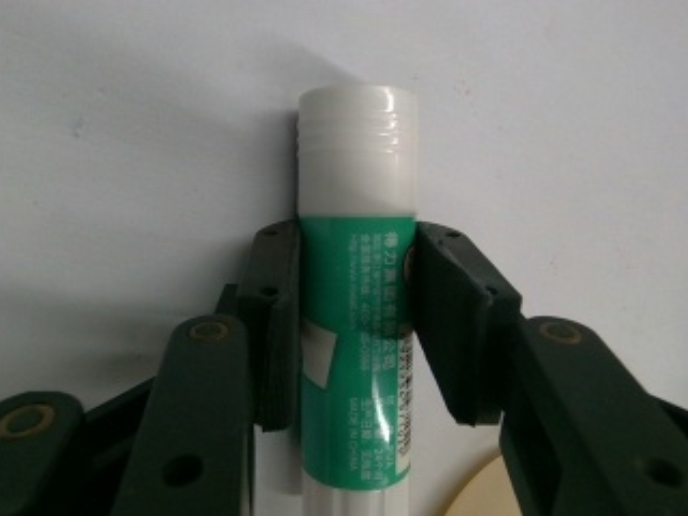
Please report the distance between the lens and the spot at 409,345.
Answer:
Close to 9.0 cm.
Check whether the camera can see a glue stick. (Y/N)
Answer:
Y
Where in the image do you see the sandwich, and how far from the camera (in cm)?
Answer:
There isn't a sandwich in this view.
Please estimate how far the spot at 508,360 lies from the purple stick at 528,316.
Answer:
I can't see the purple stick here.
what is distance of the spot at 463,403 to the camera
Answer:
Estimated at 8.2 cm.
